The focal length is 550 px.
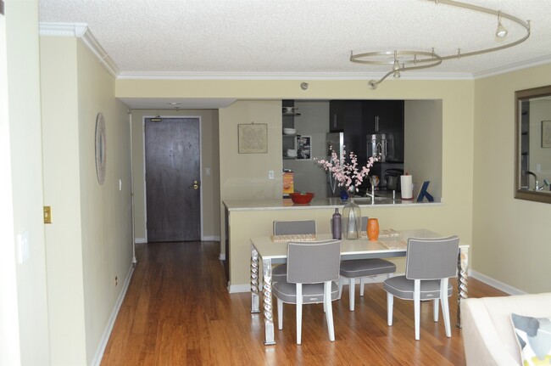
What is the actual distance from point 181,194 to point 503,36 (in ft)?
21.6

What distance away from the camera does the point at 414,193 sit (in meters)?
6.91

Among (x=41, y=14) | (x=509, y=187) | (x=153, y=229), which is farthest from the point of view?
(x=153, y=229)

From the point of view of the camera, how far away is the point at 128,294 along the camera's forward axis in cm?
588

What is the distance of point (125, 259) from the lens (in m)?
6.14

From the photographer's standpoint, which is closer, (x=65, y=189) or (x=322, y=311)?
(x=65, y=189)

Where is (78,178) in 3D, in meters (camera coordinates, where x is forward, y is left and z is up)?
(3.54, 1.27, 0.03)

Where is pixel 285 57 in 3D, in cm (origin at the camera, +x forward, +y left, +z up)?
(480, -9, 110)

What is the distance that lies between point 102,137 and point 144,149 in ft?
14.2

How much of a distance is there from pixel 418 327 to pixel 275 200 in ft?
8.84

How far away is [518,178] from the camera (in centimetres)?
547

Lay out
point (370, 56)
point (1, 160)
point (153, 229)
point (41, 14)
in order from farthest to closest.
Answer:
point (153, 229)
point (370, 56)
point (41, 14)
point (1, 160)

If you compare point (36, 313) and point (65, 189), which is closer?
point (36, 313)

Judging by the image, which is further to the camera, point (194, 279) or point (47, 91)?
point (194, 279)

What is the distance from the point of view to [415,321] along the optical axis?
4.42 meters

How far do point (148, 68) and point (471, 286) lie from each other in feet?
13.4

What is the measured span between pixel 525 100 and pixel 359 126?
325cm

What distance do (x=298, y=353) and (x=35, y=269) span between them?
2328 millimetres

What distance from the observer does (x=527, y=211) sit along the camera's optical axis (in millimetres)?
5363

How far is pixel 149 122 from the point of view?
344 inches

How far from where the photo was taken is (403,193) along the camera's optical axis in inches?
260

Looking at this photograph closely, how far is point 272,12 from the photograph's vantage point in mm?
3246

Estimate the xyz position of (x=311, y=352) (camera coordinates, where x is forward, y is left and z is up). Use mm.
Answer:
(4191, -275, -1295)
